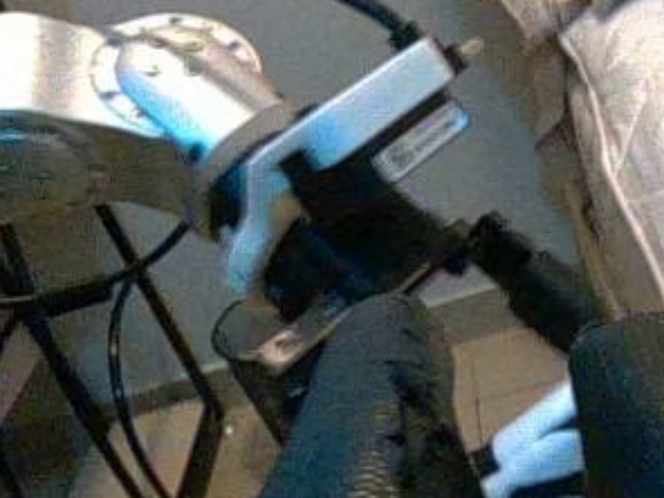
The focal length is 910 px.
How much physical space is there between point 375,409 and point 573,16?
105.9cm

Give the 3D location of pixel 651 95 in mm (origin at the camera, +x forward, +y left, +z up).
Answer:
(804, -290, 140)

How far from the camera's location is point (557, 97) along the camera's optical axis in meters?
1.152

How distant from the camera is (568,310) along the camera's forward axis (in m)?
0.277

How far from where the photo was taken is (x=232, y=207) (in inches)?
11.29

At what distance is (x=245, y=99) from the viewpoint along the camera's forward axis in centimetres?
29.2

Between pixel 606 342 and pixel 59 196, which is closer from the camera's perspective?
pixel 606 342

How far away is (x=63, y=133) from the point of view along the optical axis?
0.995 feet

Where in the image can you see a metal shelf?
[182, 492]

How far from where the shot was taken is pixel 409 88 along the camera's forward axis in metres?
0.251

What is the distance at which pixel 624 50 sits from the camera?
895 millimetres

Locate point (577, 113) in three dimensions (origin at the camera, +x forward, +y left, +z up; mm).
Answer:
(995, -273, 152)

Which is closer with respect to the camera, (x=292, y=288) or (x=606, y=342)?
(x=606, y=342)

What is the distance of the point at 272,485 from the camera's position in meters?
0.070

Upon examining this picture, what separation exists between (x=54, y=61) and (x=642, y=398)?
27.2 centimetres

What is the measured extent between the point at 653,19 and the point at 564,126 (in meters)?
0.297
